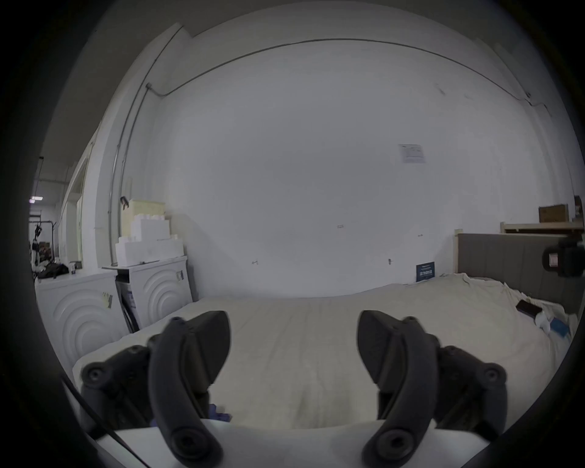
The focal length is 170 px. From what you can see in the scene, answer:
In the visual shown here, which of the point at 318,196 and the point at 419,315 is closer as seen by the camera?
the point at 419,315

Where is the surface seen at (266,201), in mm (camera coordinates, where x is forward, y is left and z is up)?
(1245, 193, 241)

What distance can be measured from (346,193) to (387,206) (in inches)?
12.24

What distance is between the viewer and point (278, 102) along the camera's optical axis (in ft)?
3.989

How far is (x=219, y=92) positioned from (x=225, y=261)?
5.795ft

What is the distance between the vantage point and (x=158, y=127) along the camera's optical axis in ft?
4.903

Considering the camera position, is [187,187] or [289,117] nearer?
[289,117]

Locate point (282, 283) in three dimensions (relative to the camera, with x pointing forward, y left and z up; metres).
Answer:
(1.228, 0.076, -0.359)

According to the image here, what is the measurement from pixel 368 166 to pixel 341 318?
1.015 m

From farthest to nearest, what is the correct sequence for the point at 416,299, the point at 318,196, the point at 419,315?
1. the point at 318,196
2. the point at 416,299
3. the point at 419,315

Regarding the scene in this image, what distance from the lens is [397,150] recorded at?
106.7 centimetres

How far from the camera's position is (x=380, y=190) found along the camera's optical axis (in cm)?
110.3

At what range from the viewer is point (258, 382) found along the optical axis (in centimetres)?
38.6

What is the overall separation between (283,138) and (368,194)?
0.769m

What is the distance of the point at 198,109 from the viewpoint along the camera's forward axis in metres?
1.374

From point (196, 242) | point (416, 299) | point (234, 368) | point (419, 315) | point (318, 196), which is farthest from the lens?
point (196, 242)

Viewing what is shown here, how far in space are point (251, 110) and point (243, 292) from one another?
1.562 meters

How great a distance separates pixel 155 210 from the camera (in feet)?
3.799

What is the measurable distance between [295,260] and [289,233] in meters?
0.192

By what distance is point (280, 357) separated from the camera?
0.512 meters

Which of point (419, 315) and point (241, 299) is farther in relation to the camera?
point (241, 299)

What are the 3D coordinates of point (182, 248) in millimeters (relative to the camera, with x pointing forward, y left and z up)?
(1294, 951, -117)

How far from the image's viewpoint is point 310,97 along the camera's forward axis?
1167 mm
